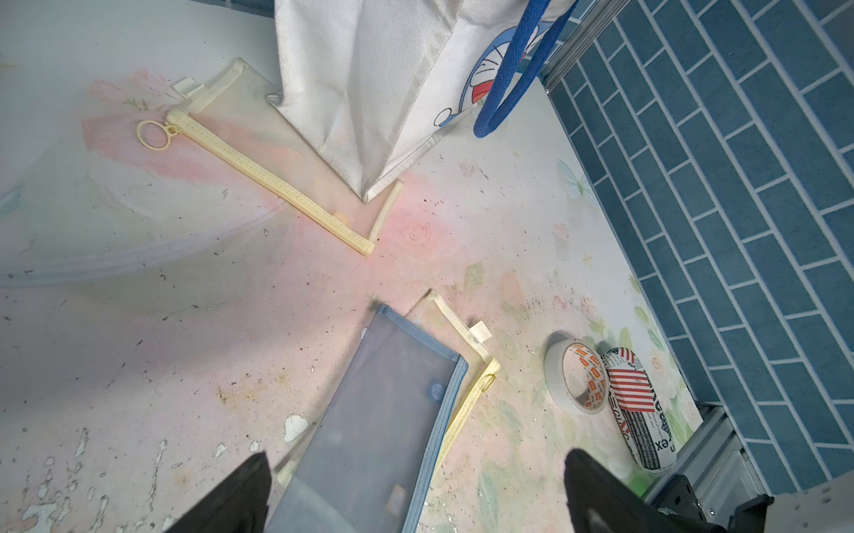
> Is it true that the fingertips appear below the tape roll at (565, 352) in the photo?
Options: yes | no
yes
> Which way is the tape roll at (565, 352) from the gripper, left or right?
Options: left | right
right
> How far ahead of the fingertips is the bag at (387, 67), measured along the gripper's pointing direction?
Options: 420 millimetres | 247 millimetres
247 millimetres
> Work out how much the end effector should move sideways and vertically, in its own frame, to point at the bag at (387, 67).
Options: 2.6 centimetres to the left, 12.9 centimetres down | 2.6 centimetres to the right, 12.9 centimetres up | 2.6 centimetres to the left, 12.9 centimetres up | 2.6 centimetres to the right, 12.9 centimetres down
2.6 centimetres to the left, 12.9 centimetres up
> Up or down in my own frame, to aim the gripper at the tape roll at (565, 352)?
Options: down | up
down
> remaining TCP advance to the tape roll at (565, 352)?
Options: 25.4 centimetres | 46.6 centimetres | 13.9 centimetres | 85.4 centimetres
25.4 centimetres
